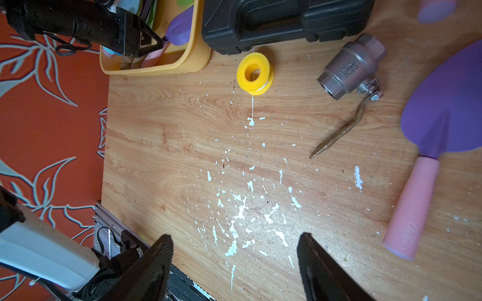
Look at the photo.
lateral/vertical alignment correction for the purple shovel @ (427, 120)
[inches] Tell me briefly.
Approximately 8.4 in to the right and 1.1 in up.
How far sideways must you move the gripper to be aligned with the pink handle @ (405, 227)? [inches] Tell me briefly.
Probably 7.0 in to the right.
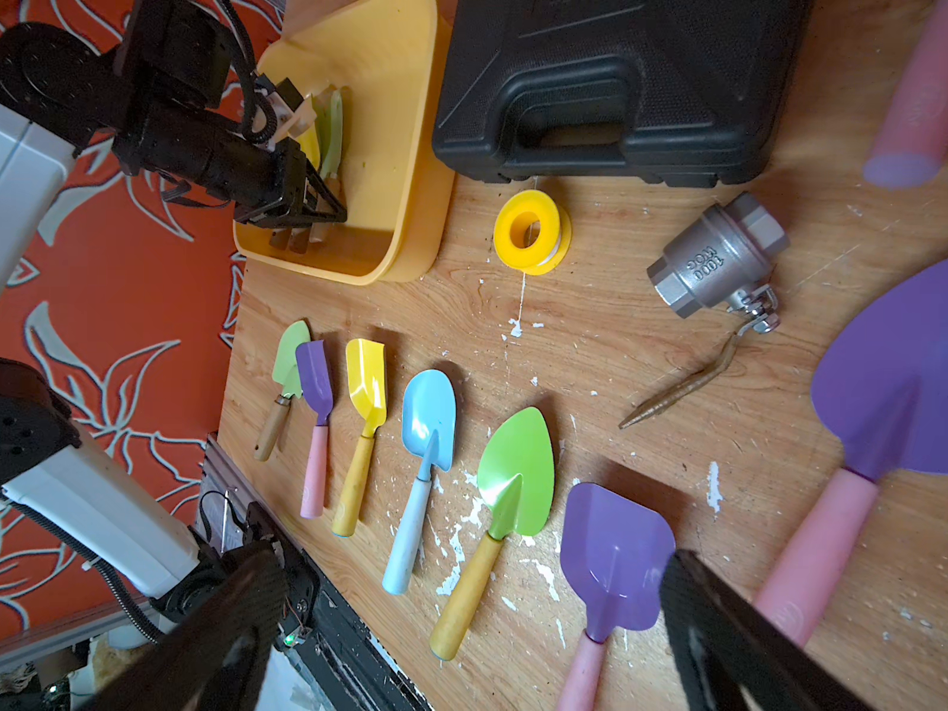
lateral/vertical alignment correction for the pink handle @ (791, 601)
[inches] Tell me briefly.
Approximately 6.2 in to the right and 4.2 in down.
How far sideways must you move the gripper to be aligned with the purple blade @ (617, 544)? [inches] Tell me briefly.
Probably 3.8 in to the right.
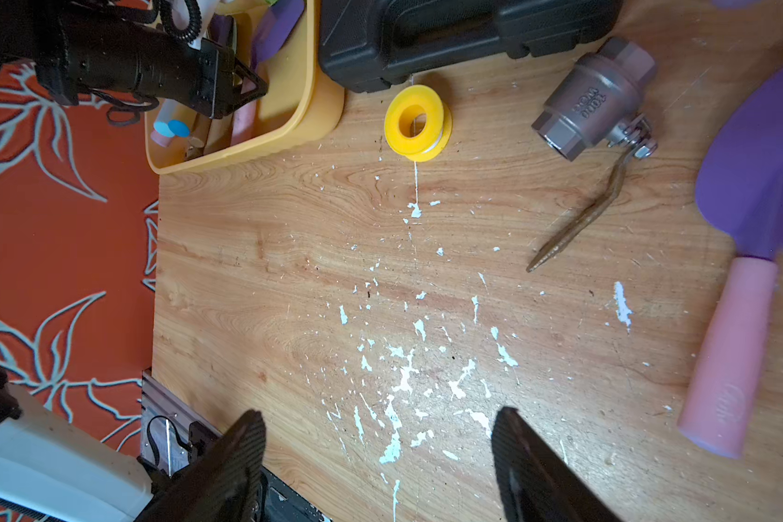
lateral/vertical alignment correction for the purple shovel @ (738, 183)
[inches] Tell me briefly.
Approximately 8.4 in to the right and 1.4 in up.
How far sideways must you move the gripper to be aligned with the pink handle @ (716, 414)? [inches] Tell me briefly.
Probably 7.1 in to the right.
